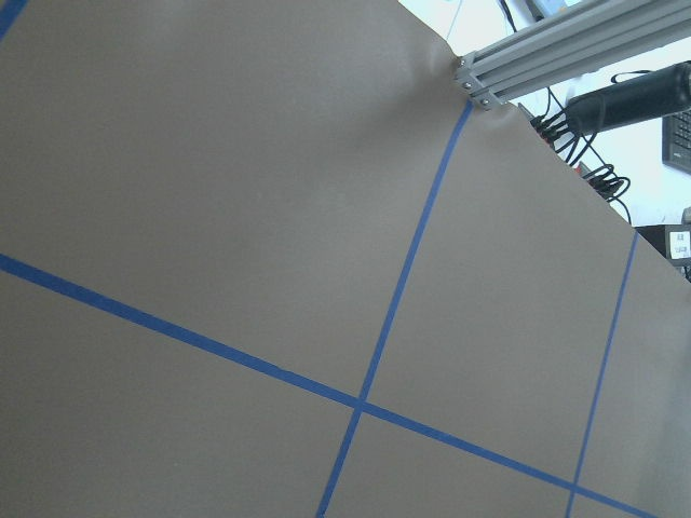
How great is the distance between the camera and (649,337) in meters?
0.803

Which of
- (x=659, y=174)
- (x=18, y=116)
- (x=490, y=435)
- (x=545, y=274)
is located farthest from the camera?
(x=659, y=174)

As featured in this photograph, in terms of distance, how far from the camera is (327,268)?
1.568 feet

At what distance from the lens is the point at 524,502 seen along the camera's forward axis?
62.6 cm

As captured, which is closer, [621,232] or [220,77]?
[220,77]

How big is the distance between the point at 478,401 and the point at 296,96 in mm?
395

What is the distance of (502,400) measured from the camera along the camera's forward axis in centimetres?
60.8

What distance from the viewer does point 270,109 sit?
0.449 m

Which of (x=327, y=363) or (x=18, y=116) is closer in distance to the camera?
(x=18, y=116)

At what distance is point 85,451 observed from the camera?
363mm

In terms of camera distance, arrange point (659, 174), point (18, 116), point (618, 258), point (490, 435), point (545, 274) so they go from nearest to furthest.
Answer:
point (18, 116), point (490, 435), point (545, 274), point (618, 258), point (659, 174)

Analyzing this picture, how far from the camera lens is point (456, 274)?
57.1cm

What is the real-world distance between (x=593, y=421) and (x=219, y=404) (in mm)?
555

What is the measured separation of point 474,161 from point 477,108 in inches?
2.48

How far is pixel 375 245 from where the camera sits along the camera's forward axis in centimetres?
50.9

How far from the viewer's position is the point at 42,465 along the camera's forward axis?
0.348 m

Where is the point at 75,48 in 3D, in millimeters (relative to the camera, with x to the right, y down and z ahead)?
(-198, -156, 365)

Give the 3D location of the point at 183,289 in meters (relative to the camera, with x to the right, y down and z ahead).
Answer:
(-0.131, 0.023, 0.403)

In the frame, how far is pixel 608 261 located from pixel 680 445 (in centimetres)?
38.4

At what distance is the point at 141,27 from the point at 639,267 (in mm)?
766

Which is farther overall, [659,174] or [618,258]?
[659,174]

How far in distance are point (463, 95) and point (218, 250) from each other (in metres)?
0.343

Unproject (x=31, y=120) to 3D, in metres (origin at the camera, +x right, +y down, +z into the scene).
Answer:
(-0.219, -0.098, 0.349)
